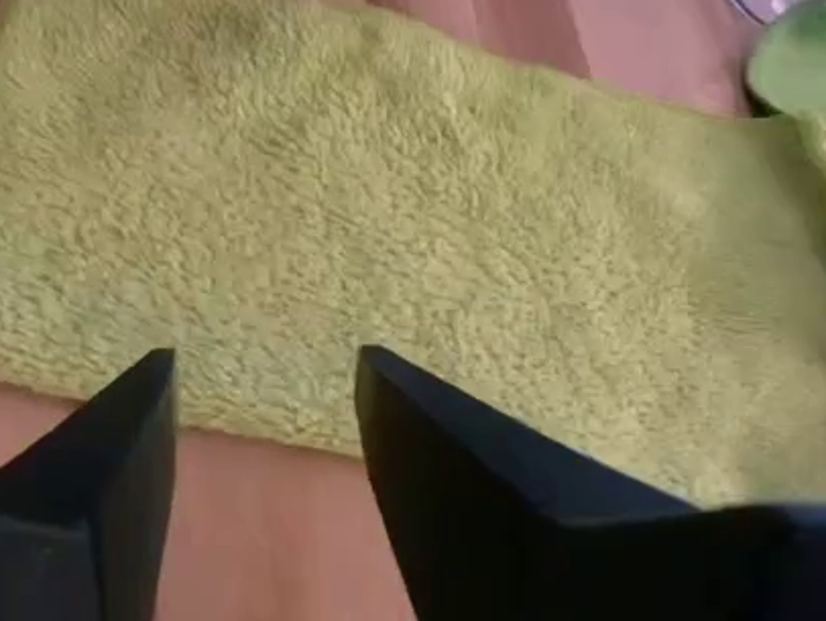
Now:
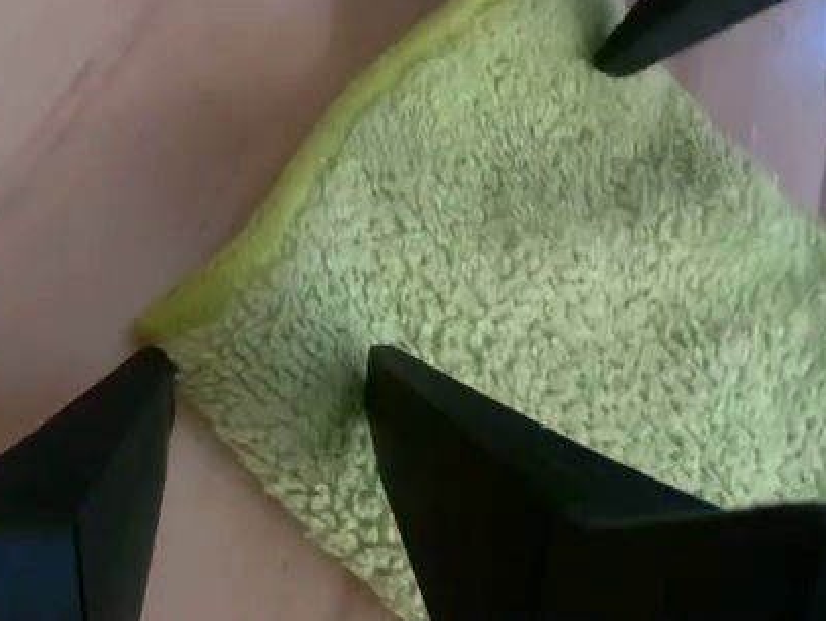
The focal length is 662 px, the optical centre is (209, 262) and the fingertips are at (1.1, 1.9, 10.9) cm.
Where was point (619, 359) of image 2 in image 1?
[233, 178]
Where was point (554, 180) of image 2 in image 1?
[129, 85]
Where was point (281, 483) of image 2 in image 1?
out of view
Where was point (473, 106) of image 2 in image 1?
[46, 66]
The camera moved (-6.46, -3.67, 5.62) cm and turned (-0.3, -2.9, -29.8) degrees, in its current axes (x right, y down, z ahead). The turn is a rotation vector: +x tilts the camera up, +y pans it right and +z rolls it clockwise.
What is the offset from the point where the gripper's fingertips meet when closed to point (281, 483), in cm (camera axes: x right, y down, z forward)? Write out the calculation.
Match in image 1: out of view, so can't triangulate
Depth by eye ≈ 10.6 cm
Right of the camera = (x − centre x) × depth ÷ focal length = (281 − 209) × 10.6 ÷ 662 = 1.2 cm
Down from the camera = (y − centre y) × depth ÷ focal length = (483 − 262) × 10.6 ÷ 662 = 3.5 cm
From the fingertips = (right, down, depth) − fingertips = (1.2, 3.5, 10.6) − (1.1, 1.9, 10.9) = (0.1, 1.6, -0.3) cm
Would closing now pinch that exact spot? maybe
